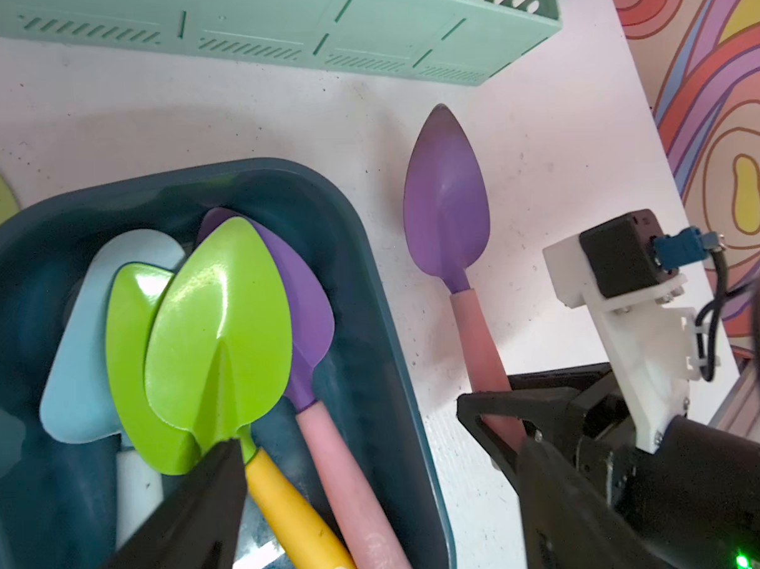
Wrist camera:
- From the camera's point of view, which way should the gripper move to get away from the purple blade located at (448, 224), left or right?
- Left.
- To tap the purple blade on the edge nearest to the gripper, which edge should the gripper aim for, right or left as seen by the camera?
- Left.
